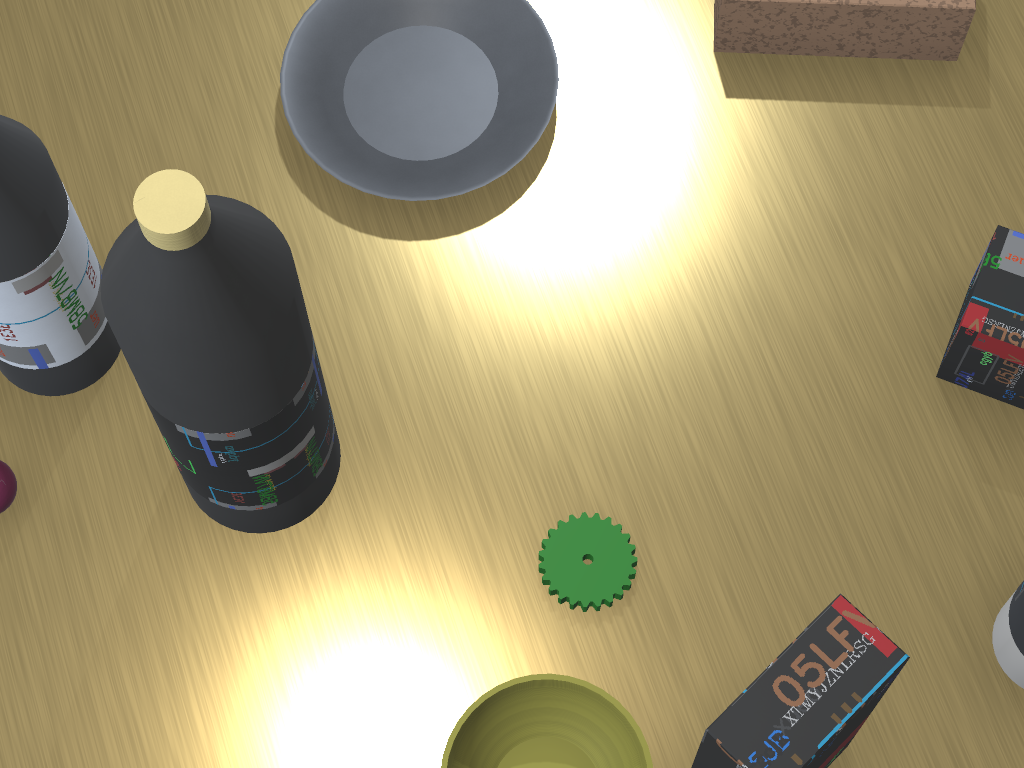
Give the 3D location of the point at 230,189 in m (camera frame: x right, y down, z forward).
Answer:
(-0.166, -0.114, 1.184)

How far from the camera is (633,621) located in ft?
3.555

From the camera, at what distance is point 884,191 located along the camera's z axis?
1.180 meters

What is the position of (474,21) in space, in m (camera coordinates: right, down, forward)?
(-0.023, -0.219, 1.216)

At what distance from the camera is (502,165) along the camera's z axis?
3.823 feet

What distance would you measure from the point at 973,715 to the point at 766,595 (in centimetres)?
12.5

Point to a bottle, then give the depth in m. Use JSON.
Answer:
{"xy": [223, 353], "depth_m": 0.885}

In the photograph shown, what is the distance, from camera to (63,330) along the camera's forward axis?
106.7cm

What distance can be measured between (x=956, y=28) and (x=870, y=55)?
2.20 inches

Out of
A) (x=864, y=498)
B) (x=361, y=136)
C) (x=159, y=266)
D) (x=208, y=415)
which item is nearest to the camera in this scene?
(x=159, y=266)

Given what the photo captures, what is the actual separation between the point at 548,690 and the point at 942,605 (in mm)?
221

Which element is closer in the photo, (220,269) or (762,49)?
(220,269)

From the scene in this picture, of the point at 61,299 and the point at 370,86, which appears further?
the point at 370,86

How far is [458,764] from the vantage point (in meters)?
1.032

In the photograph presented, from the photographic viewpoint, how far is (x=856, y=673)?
878 millimetres

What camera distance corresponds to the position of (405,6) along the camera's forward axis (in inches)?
48.00

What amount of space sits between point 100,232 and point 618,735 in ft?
1.385

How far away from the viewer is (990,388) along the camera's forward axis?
1.120m
